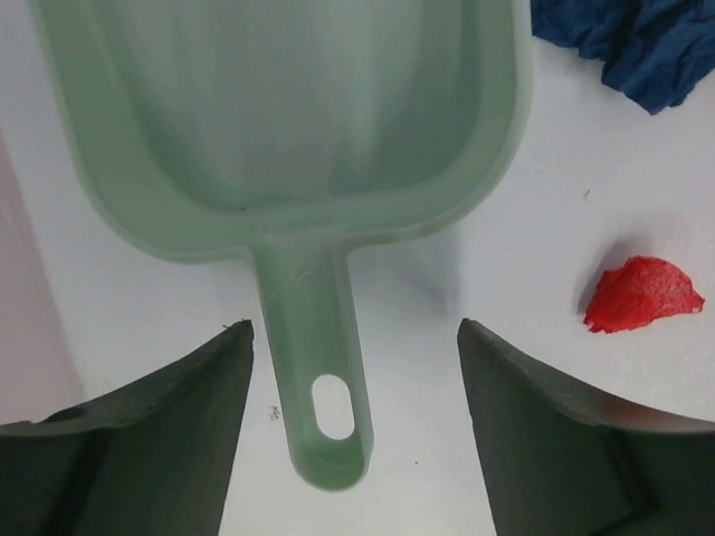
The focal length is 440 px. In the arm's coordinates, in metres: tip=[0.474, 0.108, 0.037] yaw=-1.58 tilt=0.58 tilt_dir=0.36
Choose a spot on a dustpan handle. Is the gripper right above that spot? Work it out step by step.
Dustpan handle: pixel (304, 278)
Where the gripper would land: (355, 323)
Offset right in the picture ≈ -0.011 m
Offset up in the picture ≈ 0.021 m
Picture right, in the arm's axes = (cos(yaw), sin(yaw)) = (cos(-1.58), sin(-1.58)) = (-0.009, -1.000)
Picture up, in the arm's axes = (-sin(yaw), cos(yaw)) = (1.000, -0.009)
Move = offset right * picture right + offset up * picture up = -0.011 * (-0.009, -1.000) + 0.021 * (1.000, -0.009) = (0.021, 0.011) m
New position = tip + move = (0.474, 0.108) + (0.021, 0.011) = (0.495, 0.119) m
Length of the move = sqrt(0.021^2 + 0.011^2) = 0.024 m
Lined up (within 0.02 m)? 0.024 >= 0.02, so no
